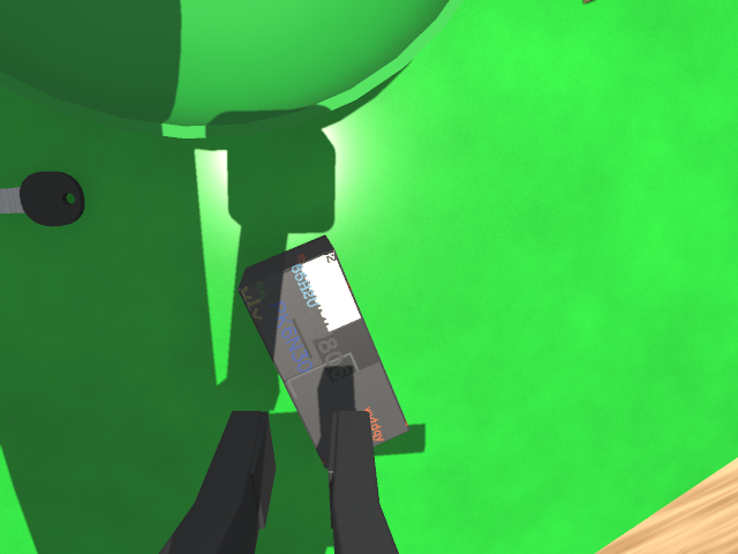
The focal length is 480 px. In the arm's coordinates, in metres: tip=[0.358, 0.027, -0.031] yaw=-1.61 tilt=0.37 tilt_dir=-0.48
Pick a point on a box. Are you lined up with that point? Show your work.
Box: at (319, 342)
Spot straight below the gripper: (299, 388)
Gap right in the picture ≈ 0.007 m
Gap up in the picture ≈ 0.016 m
Picture right, in the arm's axes = (cos(yaw), sin(yaw)) = (cos(-1.61), sin(-1.61)) = (-0.039, -0.999)
Picture up, in the arm's axes = (-sin(yaw), cos(yaw)) = (0.999, -0.039)
Move = gap right × picture right + gap up × picture up = 0.007 × (-0.039, -0.999) + 0.016 × (0.999, -0.039) = (0.016, -0.008) m
Target = tip + move = (0.358, 0.027) + (0.016, -0.008) = (0.374, 0.019) m
Length of the move = √(0.016² + (-0.008)²) = 0.018 m
Lined up (within 0.02 m)? 0.018 < 0.02, so yes
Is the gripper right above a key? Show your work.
Key: at (45, 199)
Spot straight below the gripper: (299, 388)
Gap right in the picture ≈ -0.081 m
Gap up in the picture ≈ 0.060 m
Picture right, in the arm's axes = (cos(yaw), sin(yaw)) = (cos(-1.61), sin(-1.61)) = (-0.039, -0.999)
Picture up, in the arm's axes = (-sin(yaw), cos(yaw)) = (0.999, -0.039)
Move = gap right × picture right + gap up × picture up = -0.081 × (-0.039, -0.999) + 0.060 × (0.999, -0.039) = (0.063, 0.079) m
Target = tip + move = (0.358, 0.027) + (0.063, 0.079) = (0.421, 0.106) m
Length of the move = √(0.063² + 0.079²) = 0.101 m
Lined up (within 0.02 m)? 0.101 ≥ 0.02, so no
